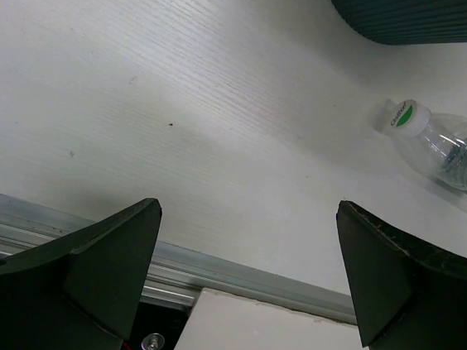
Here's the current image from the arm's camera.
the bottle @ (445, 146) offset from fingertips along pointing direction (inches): 5
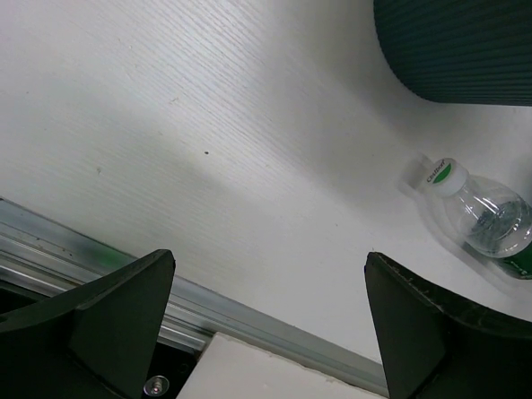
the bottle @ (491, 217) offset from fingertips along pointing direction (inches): 5
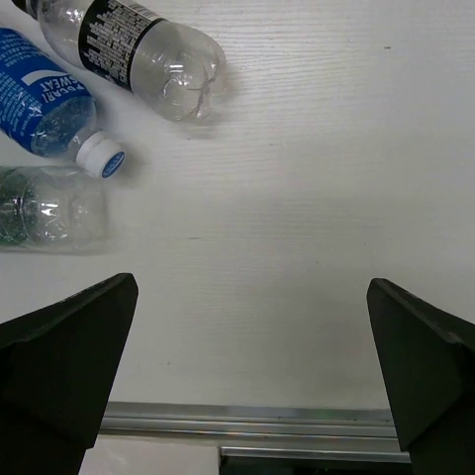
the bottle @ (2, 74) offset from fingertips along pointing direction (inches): 6
